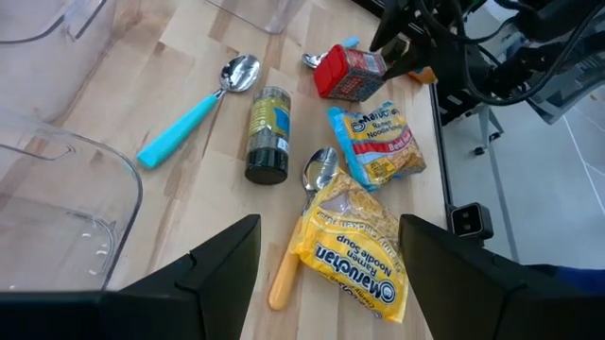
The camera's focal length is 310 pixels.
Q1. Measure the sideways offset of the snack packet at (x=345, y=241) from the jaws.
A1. Right: 3.1 cm

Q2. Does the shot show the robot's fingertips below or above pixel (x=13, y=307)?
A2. Above

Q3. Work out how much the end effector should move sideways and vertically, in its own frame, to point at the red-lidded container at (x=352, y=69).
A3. Right: 5.0 cm / up: 4.6 cm

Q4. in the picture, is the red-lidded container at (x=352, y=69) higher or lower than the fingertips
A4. Higher

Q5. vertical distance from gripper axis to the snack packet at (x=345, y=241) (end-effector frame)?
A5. Down: 11.8 cm

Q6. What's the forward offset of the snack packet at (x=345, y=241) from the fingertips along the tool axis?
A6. Around 17.5 cm

